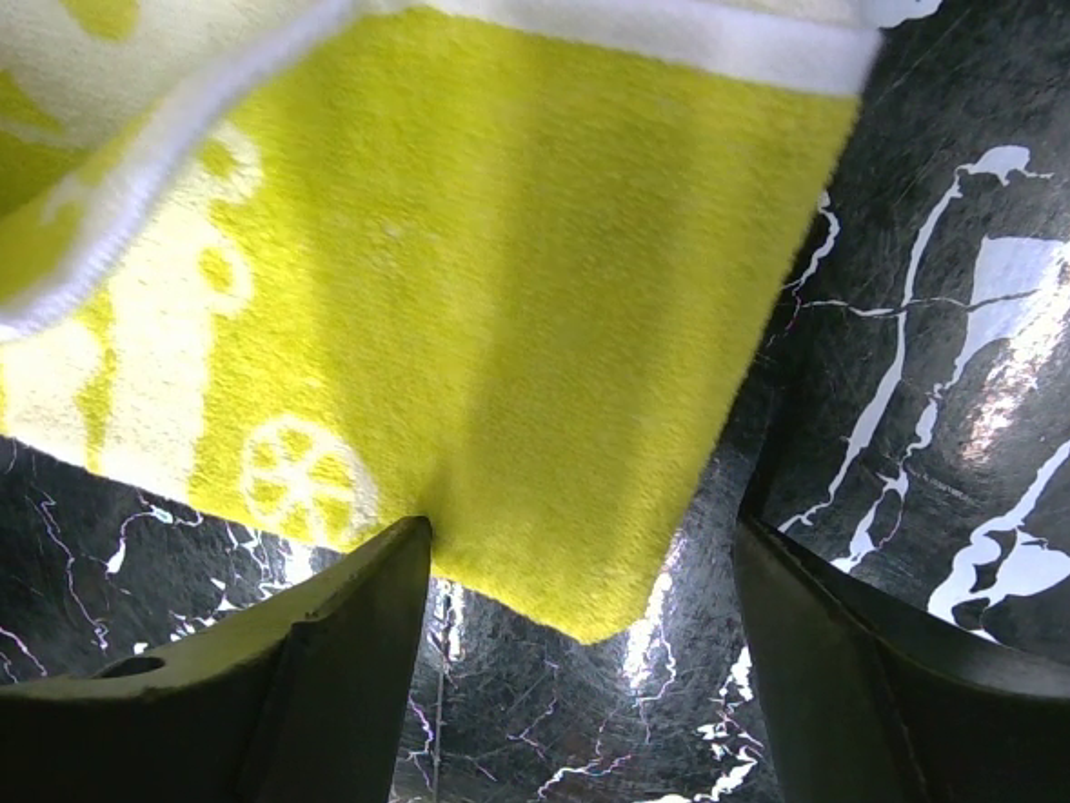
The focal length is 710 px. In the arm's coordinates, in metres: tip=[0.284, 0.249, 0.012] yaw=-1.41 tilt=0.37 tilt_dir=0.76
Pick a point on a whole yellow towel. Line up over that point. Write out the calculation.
Whole yellow towel: at (353, 264)
Where the gripper would land: (580, 536)
Offset right in the image: about -0.038 m
Offset up in the image: about 0.058 m
Image right, in the arm's axes = (cos(yaw), sin(yaw)) = (cos(-1.41), sin(-1.41)) = (0.160, -0.987)
Image up, in the arm's axes = (-sin(yaw), cos(yaw)) = (0.987, 0.160)
Move = offset right * image right + offset up * image up = -0.038 * (0.160, -0.987) + 0.058 * (0.987, 0.160) = (0.051, 0.047) m
Target = tip + move = (0.284, 0.249) + (0.051, 0.047) = (0.335, 0.296) m
Distance to move = sqrt(0.051^2 + 0.047^2) = 0.069 m
Lined up already (within 0.02 m)? 0.069 >= 0.02, so no
